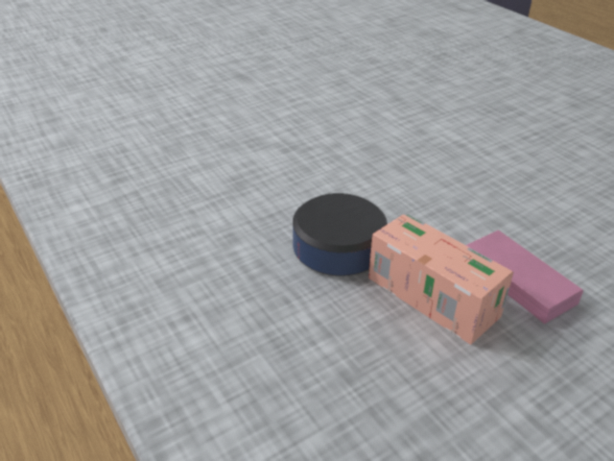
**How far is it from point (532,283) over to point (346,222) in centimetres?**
Approx. 16.4 cm.

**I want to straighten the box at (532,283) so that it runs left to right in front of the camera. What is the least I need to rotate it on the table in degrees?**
Approx. 57 deg.

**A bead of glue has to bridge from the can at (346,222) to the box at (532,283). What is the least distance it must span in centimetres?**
Approx. 7.0 cm.

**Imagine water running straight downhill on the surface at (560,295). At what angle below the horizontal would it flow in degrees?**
Approx. 1 deg.

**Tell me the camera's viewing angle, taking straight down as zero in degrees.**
Approx. 52 deg.

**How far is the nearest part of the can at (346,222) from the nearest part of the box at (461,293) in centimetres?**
Approx. 0.4 cm.

